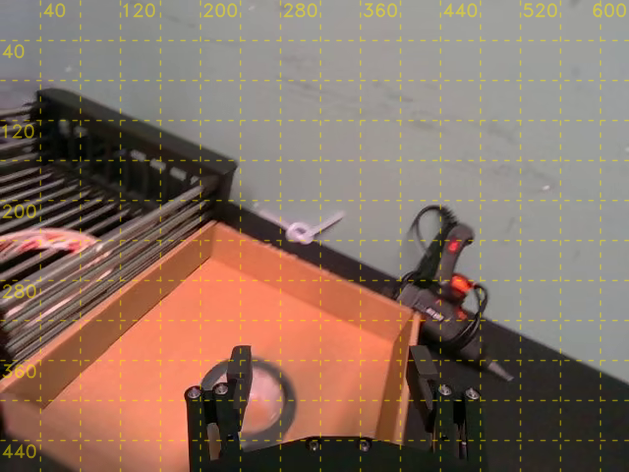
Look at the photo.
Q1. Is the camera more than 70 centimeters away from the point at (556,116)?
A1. no

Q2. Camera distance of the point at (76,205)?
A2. about 36.6 centimeters

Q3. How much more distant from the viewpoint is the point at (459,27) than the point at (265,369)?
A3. about 4.6 centimeters

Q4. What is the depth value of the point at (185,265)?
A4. about 32.2 centimeters

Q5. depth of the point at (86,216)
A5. about 34.7 centimeters

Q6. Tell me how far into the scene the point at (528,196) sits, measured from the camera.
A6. about 33.8 centimeters

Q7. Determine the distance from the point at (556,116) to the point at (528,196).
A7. about 6.8 centimeters

